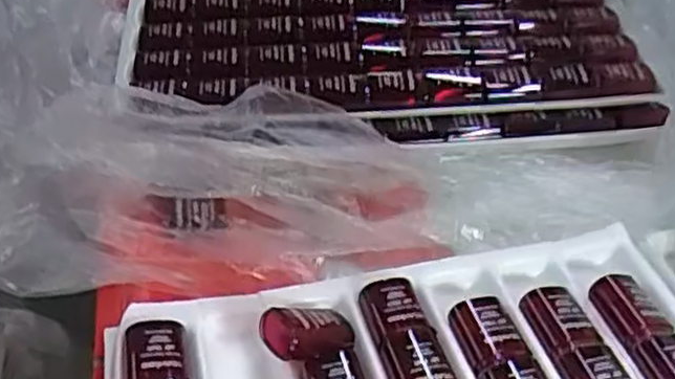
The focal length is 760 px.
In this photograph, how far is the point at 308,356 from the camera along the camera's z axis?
374mm

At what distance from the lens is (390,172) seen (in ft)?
1.634

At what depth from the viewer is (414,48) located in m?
0.606

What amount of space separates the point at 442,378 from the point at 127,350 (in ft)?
0.518

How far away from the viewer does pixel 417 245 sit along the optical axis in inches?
18.83

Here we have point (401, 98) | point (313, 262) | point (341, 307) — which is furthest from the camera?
point (401, 98)

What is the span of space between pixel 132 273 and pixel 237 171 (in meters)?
0.095

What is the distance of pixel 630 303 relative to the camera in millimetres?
400

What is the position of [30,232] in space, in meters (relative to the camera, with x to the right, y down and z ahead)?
(-0.191, 0.028, 0.476)

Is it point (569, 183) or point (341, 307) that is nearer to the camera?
point (341, 307)

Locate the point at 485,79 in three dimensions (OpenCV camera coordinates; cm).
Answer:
(10.7, -7.8, 55.8)

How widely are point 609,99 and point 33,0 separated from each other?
443mm

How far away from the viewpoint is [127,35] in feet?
2.044

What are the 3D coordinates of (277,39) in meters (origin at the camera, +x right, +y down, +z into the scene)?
(-0.047, -0.116, 0.612)

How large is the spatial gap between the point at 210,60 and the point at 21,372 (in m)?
0.416

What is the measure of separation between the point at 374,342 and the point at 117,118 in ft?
0.654

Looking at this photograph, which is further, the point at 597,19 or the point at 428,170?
the point at 597,19

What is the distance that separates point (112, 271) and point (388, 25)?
1.039 ft

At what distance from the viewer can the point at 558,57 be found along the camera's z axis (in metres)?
0.582

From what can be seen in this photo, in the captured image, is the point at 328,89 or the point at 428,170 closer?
the point at 428,170

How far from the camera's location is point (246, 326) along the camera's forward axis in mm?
410

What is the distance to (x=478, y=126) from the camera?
0.554 meters

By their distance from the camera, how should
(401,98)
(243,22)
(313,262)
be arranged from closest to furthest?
(313,262) < (401,98) < (243,22)
